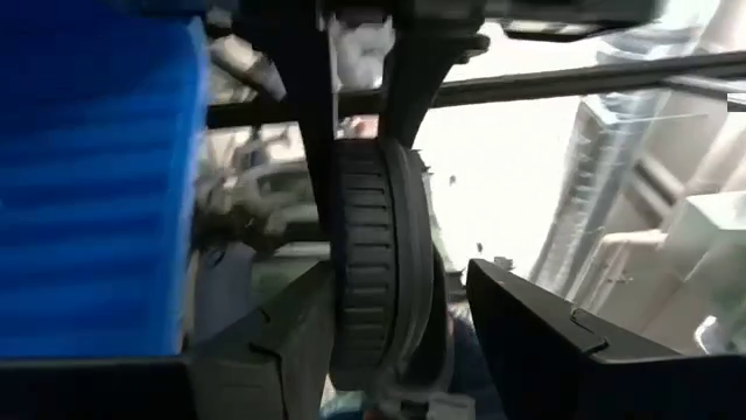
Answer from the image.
(1) side-to-side offset of the slide at pixel [373, 233] from fingertips
Roughly is fine.
Solution: Roughly 1 cm left.
(2) Per the end effector's camera, does it need to go up or down to point at the slide at pixel [373, 233]?
Solution: In the picture, up.
(3) How far ahead along the tool axis is the slide at pixel [373, 233] from the TCP? Roughly is fine.
Solution: Approx. 1 cm.
